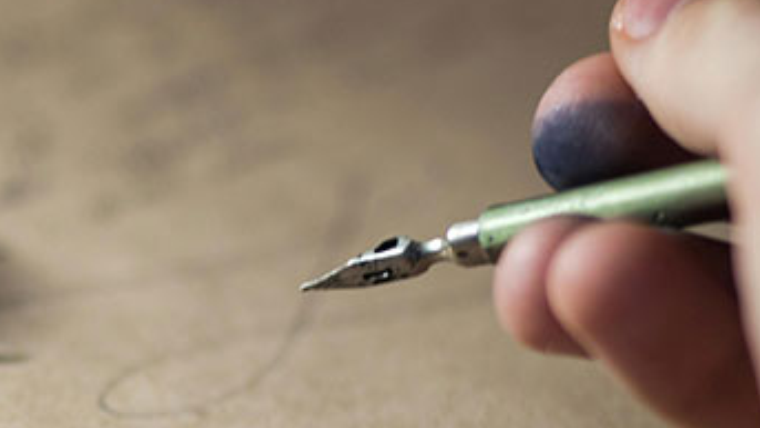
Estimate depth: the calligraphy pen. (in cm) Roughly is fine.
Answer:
31
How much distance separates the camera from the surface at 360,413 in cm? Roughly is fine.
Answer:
36
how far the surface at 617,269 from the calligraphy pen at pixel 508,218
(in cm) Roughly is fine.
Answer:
4
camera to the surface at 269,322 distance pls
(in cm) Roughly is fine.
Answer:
40
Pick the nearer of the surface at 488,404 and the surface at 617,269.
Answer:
surface at 617,269
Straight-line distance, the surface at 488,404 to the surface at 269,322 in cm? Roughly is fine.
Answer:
5
